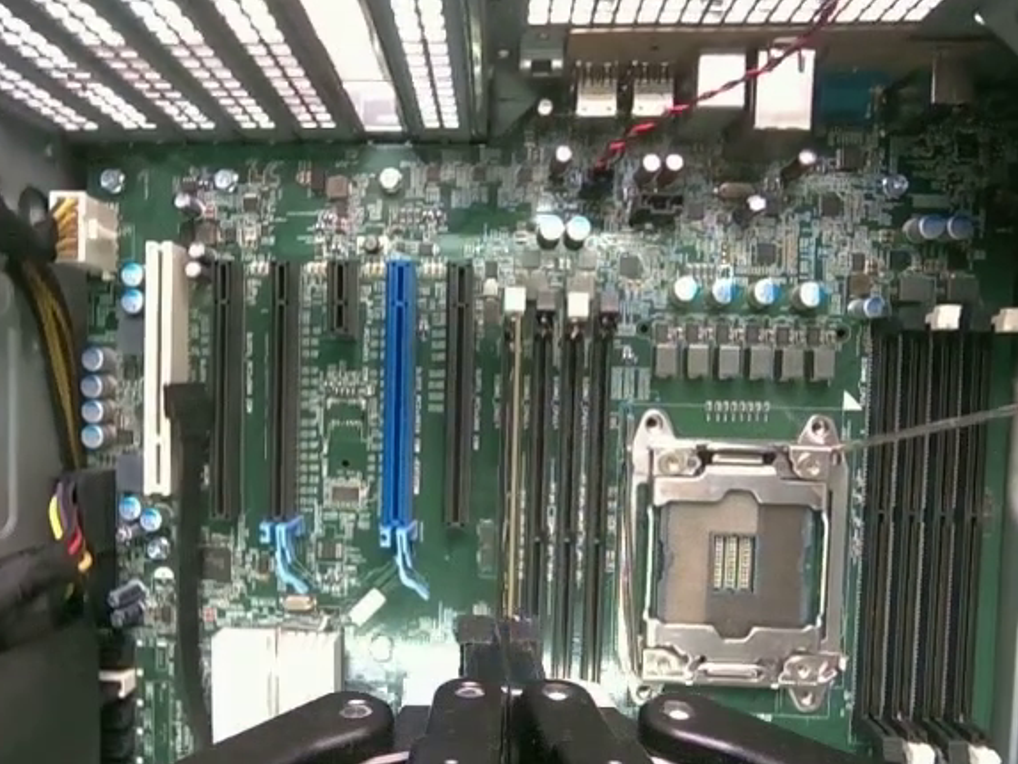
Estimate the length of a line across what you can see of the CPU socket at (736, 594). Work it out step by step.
Actual size ≈ 8.3 cm
Endpoints: (734, 685), (740, 441)
Size in the image = √((740 - 734)² + (685 - 441)²) = 244 px
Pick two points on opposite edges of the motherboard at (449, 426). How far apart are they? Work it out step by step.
Actual size ≈ 31.3 cm
Endpoints: (86, 416), (1004, 442)
Size in the image = √((1004 - 86)² + (442 - 416)²) = 918 px
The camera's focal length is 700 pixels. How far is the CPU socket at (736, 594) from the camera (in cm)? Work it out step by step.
Distance = focal length × actual size / size in the image = 700 × 8.3 / 244 = 23.8 cm
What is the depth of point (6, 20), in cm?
16.3
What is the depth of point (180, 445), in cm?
23.1
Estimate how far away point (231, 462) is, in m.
0.243
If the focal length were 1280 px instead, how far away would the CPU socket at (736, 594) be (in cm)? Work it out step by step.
Distance = focal length × actual size / size in the image = 1280 × 8.3 / 244 = 43.5 cm
